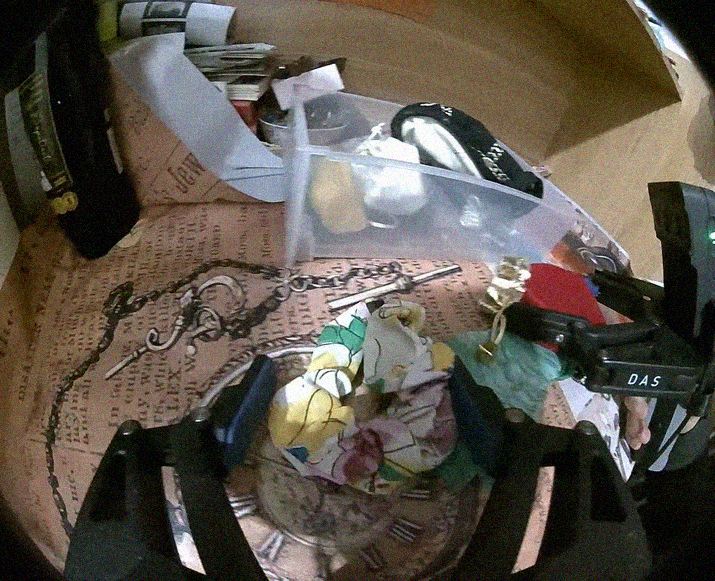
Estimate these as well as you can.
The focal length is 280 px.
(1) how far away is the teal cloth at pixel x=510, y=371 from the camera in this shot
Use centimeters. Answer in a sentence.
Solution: The distance between the lens and the teal cloth at pixel x=510, y=371 is 11.7 cm.
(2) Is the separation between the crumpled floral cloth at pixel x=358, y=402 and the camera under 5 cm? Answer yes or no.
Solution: no
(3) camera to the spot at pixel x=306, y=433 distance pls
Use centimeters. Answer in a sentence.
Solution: By my estimate, the spot at pixel x=306, y=433 is 9.2 cm from the camera.
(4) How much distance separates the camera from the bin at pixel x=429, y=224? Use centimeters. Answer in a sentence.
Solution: From where the picture was taken, the bin at pixel x=429, y=224 is about 16.5 cm away.
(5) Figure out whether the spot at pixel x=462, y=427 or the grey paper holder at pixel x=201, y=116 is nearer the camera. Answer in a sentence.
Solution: Depth-wise, of the grey paper holder at pixel x=201, y=116 and the spot at pixel x=462, y=427, the nearer is the spot at pixel x=462, y=427.
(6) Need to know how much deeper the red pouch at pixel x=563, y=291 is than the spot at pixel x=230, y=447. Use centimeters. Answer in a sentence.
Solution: The range offset of the red pouch at pixel x=563, y=291 beyond the spot at pixel x=230, y=447 is 8.1 cm.
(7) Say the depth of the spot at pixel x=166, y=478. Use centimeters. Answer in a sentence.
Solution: By my estimate, the spot at pixel x=166, y=478 is 7.3 cm from the camera.
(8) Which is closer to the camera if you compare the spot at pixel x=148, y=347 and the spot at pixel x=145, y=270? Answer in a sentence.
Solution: Of the spot at pixel x=148, y=347 and the spot at pixel x=145, y=270, the lower depth value goes to the spot at pixel x=148, y=347.
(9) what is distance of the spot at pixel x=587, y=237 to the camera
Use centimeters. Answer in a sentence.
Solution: From the lens, the spot at pixel x=587, y=237 is about 34.9 cm away.
